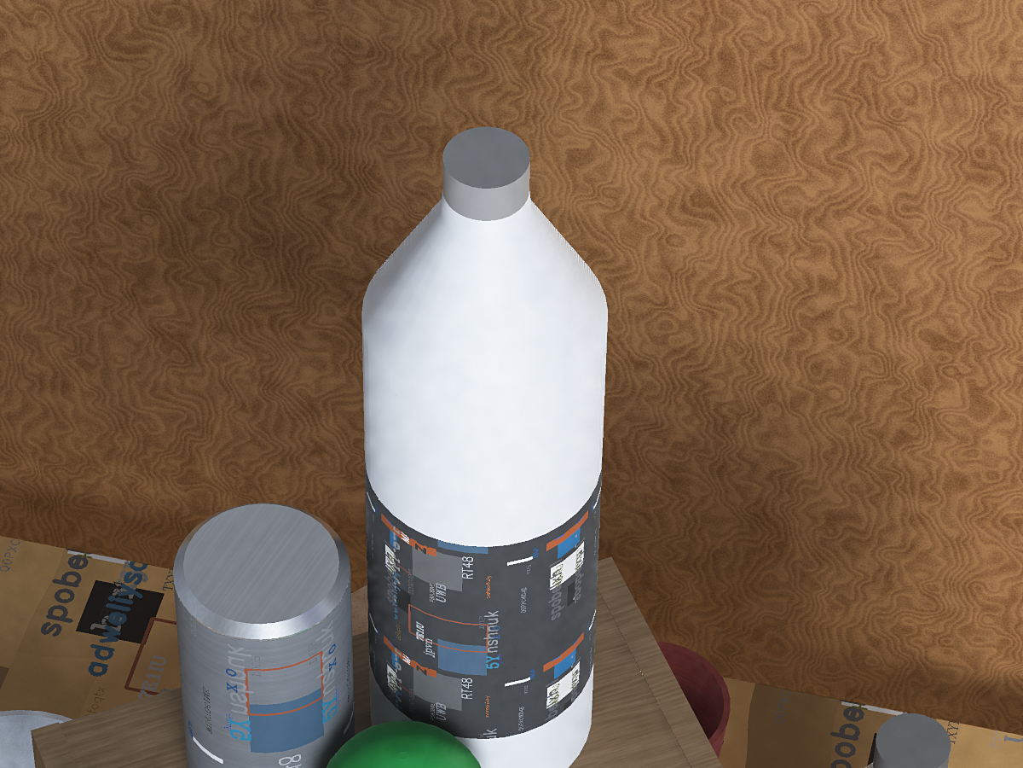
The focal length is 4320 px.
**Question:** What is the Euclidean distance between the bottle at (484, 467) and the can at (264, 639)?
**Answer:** around 0.12 meters

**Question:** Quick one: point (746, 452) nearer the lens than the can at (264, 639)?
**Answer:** nope

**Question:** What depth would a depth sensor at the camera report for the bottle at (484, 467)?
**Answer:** around 1.54 meters

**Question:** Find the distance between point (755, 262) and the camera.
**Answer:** around 2.01 meters

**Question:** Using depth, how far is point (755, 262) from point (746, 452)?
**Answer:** around 0.13 meters

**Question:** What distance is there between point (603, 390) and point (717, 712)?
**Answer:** around 0.48 meters

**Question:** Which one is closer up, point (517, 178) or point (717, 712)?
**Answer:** point (517, 178)

